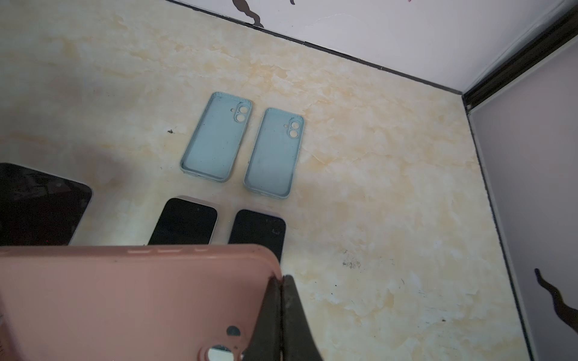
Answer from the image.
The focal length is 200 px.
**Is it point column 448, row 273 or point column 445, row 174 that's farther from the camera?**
My answer is point column 445, row 174.

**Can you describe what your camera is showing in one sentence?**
A cream, marble-patterned surface holds two light blue phone cases, some flat black devices and a pink container, with pale walls behind and a dark gripper at the bottom edge.

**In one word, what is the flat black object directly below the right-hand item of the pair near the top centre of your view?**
Phone

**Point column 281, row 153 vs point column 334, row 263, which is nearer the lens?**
That's point column 334, row 263.

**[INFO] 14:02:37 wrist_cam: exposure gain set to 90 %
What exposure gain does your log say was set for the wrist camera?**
90 %

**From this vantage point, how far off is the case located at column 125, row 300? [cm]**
9.5 cm or so.

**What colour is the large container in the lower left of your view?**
Pink

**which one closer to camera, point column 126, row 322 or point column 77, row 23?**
It's point column 126, row 322.

